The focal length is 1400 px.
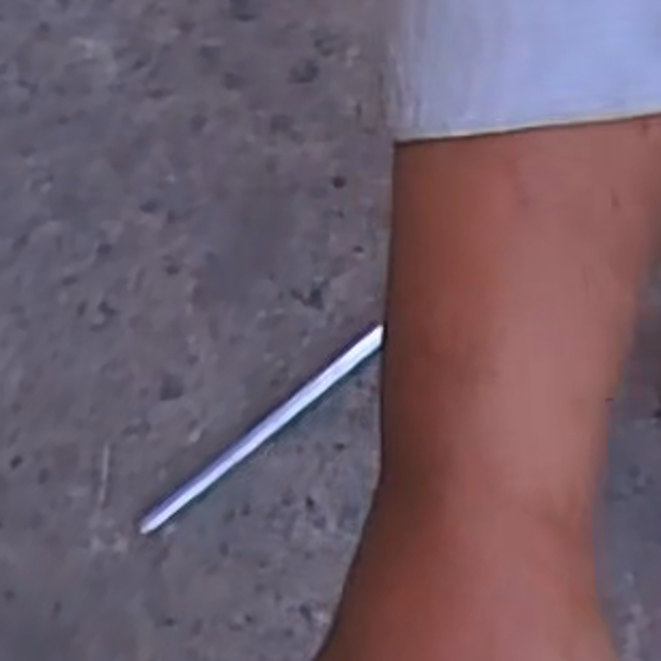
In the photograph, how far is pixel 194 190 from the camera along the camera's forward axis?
0.536 m

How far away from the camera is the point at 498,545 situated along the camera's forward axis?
0.834 feet

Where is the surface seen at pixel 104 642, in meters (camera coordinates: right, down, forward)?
(-0.082, 0.112, 0.520)

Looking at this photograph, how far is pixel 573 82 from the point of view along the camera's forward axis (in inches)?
9.99

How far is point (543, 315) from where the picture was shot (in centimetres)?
25.6

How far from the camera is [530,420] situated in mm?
255

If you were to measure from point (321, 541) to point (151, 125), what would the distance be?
170mm

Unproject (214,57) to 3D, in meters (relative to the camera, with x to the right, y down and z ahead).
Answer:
(-0.045, -0.107, 0.539)

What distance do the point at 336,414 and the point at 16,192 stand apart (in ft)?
0.488

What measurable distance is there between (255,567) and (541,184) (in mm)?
296

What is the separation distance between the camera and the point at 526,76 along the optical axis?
0.830ft

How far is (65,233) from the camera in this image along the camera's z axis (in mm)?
533

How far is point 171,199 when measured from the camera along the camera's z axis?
0.536m

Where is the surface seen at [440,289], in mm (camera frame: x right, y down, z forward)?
(20, -8, 262)

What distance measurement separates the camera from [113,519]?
0.521m

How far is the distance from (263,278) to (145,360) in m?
0.054

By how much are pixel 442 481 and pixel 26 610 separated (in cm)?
30.4
